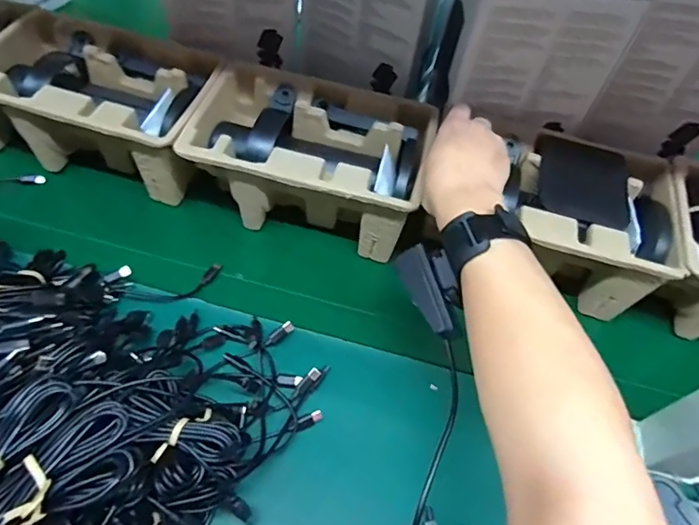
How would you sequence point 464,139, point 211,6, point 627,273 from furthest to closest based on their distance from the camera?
point 211,6, point 627,273, point 464,139

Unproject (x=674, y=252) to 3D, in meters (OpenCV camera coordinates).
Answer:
(0.276, -0.010, 0.433)

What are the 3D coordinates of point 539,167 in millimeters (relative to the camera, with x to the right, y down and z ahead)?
(180, -91, 474)

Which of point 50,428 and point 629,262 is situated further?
point 629,262

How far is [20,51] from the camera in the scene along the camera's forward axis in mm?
512

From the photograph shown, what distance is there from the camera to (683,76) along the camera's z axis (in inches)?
20.14

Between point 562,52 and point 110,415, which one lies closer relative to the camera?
point 110,415

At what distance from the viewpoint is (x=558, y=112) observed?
0.515m

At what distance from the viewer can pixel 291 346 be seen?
0.457 metres

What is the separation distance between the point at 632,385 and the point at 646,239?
17.5 centimetres

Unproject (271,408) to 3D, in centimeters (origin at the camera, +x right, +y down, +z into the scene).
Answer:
(-6.5, 12.0, 42.8)

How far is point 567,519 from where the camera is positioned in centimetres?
22.9

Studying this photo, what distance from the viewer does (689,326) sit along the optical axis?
0.496 m

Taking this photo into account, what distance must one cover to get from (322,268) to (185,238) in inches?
6.16

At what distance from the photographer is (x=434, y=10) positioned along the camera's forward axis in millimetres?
525

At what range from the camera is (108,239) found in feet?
1.806

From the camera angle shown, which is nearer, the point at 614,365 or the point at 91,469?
the point at 91,469

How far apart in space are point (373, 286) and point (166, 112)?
28.7cm

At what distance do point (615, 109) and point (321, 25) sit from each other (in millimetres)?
343

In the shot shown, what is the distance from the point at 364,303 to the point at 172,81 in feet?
1.034

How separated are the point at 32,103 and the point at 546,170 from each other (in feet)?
1.563

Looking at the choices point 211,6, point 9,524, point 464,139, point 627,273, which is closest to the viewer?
point 9,524

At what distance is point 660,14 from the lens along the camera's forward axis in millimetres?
462
